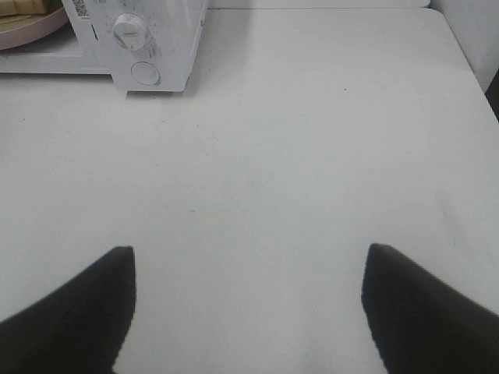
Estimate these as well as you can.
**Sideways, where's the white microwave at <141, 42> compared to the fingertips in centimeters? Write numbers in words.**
Left twelve centimetres.

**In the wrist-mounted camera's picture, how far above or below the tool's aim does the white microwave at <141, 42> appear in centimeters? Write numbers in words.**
Up five centimetres.

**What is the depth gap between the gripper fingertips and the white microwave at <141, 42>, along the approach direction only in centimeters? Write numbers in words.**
Thirty-seven centimetres.

